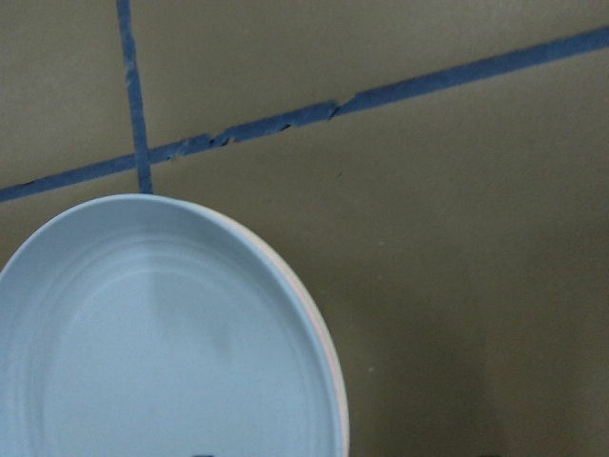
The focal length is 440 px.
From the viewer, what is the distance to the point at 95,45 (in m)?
0.293

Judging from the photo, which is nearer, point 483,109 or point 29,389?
point 483,109

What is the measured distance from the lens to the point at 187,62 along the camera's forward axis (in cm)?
27.1

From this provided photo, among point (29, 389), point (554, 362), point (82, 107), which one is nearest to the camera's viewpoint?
point (554, 362)

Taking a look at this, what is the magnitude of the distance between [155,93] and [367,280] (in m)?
0.175

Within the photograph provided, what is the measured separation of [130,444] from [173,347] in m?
0.063

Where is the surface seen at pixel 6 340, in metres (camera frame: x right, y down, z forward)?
(-0.182, 0.069, 0.266)

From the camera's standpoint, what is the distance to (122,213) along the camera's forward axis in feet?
0.785

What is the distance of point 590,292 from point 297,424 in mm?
154

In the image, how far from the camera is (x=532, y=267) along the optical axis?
0.211 metres

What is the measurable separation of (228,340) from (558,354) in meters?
0.162

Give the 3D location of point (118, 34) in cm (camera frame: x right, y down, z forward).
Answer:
(-12.3, -12.6, 28.8)

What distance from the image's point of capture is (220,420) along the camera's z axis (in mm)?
235

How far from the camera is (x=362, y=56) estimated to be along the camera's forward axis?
0.239 metres

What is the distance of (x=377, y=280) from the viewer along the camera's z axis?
0.231 meters

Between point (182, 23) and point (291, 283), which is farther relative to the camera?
point (182, 23)

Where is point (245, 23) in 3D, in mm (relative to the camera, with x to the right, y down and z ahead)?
(-36, -121, 261)

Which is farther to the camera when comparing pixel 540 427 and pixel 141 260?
pixel 141 260

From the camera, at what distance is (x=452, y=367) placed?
0.219 metres

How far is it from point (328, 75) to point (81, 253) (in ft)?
0.571

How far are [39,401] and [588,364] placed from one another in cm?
30.4

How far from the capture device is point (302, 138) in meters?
0.247

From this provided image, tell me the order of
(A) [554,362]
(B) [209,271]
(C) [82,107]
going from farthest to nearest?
(C) [82,107] → (B) [209,271] → (A) [554,362]
